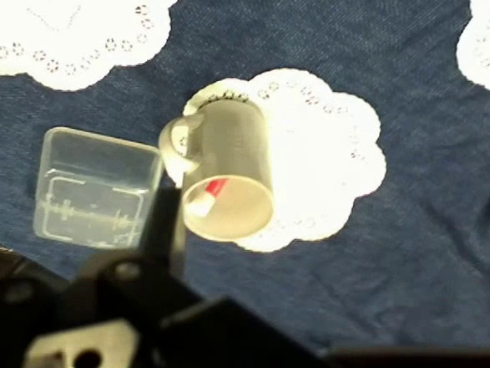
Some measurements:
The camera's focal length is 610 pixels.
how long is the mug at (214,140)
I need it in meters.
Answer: 0.137 m.
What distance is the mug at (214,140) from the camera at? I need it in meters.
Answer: 0.568 m.
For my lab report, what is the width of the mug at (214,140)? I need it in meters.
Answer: 0.086 m.
